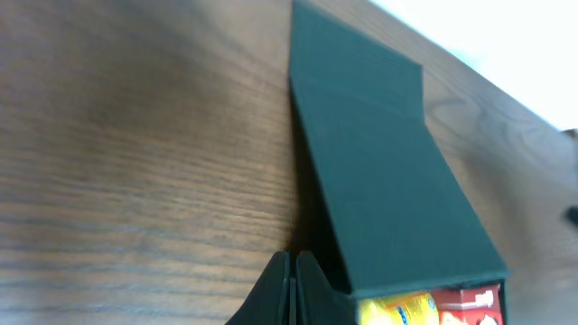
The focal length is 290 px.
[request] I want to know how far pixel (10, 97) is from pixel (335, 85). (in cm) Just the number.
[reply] 23.1
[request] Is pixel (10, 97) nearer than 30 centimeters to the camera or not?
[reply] Yes.
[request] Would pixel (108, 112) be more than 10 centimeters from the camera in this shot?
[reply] Yes.
